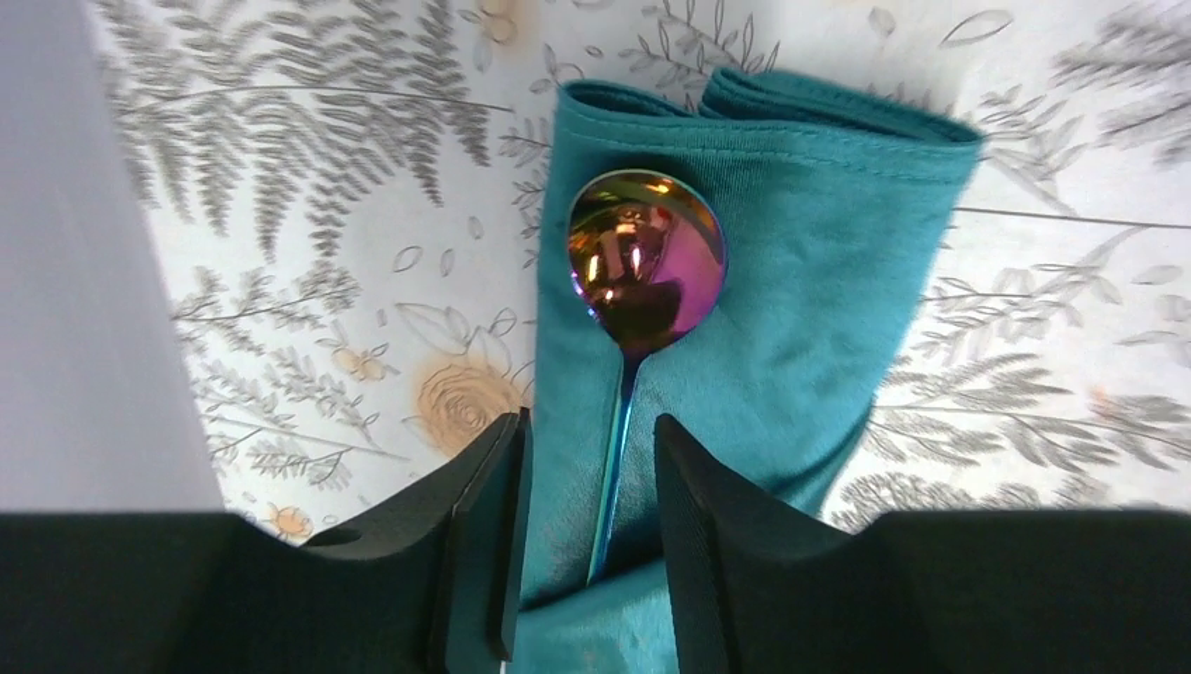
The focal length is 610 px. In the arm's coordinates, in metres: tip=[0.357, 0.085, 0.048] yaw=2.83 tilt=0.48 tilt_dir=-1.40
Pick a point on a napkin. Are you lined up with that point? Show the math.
Napkin: pixel (829, 169)
Spot straight below the gripper: (607, 379)
Offset right in the image: about 0.047 m
Offset up in the image: about 0.062 m
Image right, in the arm's axes = (cos(yaw), sin(yaw)) = (cos(2.83), sin(2.83)) = (-0.952, 0.307)
Image up, in the arm's axes = (-sin(yaw), cos(yaw)) = (-0.307, -0.952)
Move = offset right * image right + offset up * image up = 0.047 * (-0.952, 0.307) + 0.062 * (-0.307, -0.952) = (-0.064, -0.045) m
Goal = tip + move = (0.357, 0.085) + (-0.064, -0.045) = (0.293, 0.040) m
Length of the move = sqrt((-0.064)^2 + (-0.045)^2) = 0.078 m
Lined up (within 0.02 m)? 0.078 >= 0.02, so no
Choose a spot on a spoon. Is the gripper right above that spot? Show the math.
Spoon: pixel (646, 252)
Spot straight below the gripper: (607, 379)
Offset right in the image: about 0.012 m
Offset up in the image: about 0.043 m
Image right, in the arm's axes = (cos(yaw), sin(yaw)) = (cos(2.83), sin(2.83)) = (-0.952, 0.307)
Image up, in the arm's axes = (-sin(yaw), cos(yaw)) = (-0.307, -0.952)
Move = offset right * image right + offset up * image up = 0.012 * (-0.952, 0.307) + 0.043 * (-0.307, -0.952) = (-0.025, -0.037) m
Goal = tip + move = (0.357, 0.085) + (-0.025, -0.037) = (0.332, 0.048) m
Length of the move = sqrt((-0.025)^2 + (-0.037)^2) = 0.045 m
Lined up (within 0.02 m)? 0.045 >= 0.02, so no
